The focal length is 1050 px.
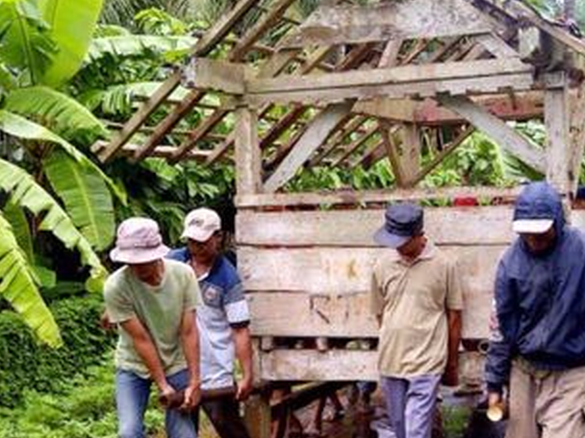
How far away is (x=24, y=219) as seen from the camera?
27.7 feet

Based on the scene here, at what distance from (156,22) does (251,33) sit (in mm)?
6853

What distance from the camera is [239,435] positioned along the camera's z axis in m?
5.73

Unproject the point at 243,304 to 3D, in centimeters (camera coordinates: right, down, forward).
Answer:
(-26, 46, 565)

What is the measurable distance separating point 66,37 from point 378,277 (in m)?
3.93

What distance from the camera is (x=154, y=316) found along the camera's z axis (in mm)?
5163

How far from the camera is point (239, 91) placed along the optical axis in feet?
20.8

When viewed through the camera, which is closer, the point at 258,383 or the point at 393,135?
the point at 258,383

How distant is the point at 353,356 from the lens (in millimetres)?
6038

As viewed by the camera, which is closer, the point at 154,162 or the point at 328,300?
the point at 328,300

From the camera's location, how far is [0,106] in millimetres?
8406

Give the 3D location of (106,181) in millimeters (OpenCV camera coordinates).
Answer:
(-1432, -291, 8194)

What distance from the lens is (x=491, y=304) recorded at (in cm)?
557

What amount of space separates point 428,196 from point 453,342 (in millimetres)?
1090

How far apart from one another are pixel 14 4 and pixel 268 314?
125 inches

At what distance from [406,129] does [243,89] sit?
2808 mm

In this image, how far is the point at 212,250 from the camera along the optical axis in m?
5.63

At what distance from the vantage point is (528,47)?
5.31 m

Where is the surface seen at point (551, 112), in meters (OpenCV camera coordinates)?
(1.39, -0.57, 5.56)

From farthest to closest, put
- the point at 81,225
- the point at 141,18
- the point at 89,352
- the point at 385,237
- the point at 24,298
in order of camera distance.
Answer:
the point at 141,18, the point at 89,352, the point at 81,225, the point at 24,298, the point at 385,237

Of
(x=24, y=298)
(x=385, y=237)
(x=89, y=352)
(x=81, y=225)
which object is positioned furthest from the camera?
(x=89, y=352)

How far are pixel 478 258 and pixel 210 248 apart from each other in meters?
1.43

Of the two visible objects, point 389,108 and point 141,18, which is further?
point 141,18
